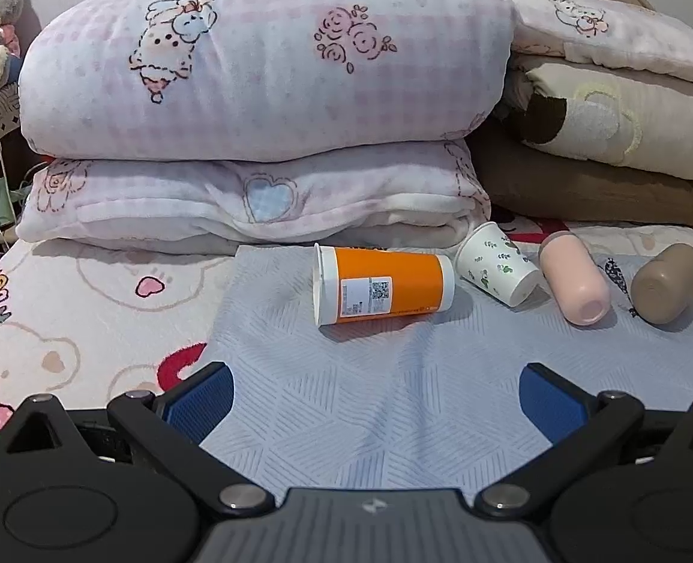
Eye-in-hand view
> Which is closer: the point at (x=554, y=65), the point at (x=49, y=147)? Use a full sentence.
Comparing the point at (x=554, y=65) and the point at (x=49, y=147), the smaller distance from the camera belongs to the point at (x=49, y=147).
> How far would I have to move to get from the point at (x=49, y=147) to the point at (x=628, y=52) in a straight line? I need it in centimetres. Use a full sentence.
Going straight from the point at (x=49, y=147) to the point at (x=628, y=52) covers 84.5 centimeters.
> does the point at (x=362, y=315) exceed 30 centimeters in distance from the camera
yes
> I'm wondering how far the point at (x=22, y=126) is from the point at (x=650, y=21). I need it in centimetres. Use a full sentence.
The vector from the point at (x=650, y=21) to the point at (x=22, y=126) has a length of 98.7 centimeters.
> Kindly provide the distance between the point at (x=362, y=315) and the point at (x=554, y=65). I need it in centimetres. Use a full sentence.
In the real scene, the point at (x=362, y=315) and the point at (x=554, y=65) are separated by 47.3 centimeters, point to point.
